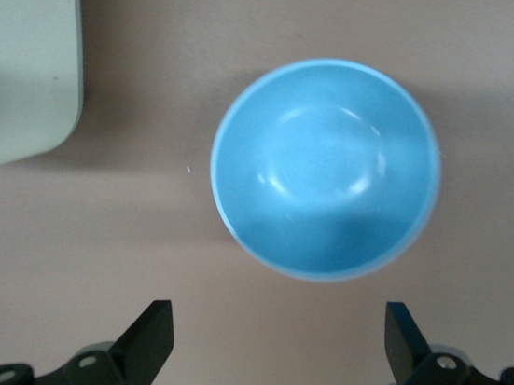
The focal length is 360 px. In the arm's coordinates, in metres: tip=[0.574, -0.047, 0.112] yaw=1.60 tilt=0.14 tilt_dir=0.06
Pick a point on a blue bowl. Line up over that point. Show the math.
Blue bowl: at (326, 154)
Where the gripper would land: (285, 247)
Offset right in the picture: about 0.030 m
Offset up in the picture: about 0.061 m
Picture right, in the arm's axes = (cos(yaw), sin(yaw)) = (cos(1.60), sin(1.60)) = (-0.029, 1.000)
Picture up, in the arm's axes = (-sin(yaw), cos(yaw)) = (-1.000, -0.029)
Move = offset right * picture right + offset up * picture up = 0.030 * (-0.029, 1.000) + 0.061 * (-1.000, -0.029) = (-0.062, 0.028) m
New position = tip + move = (0.574, -0.047) + (-0.062, 0.028) = (0.512, -0.019) m
Distance to move = sqrt((-0.062)^2 + 0.028^2) = 0.068 m
Lined up to begin with (within 0.02 m)? 0.068 >= 0.02, so no
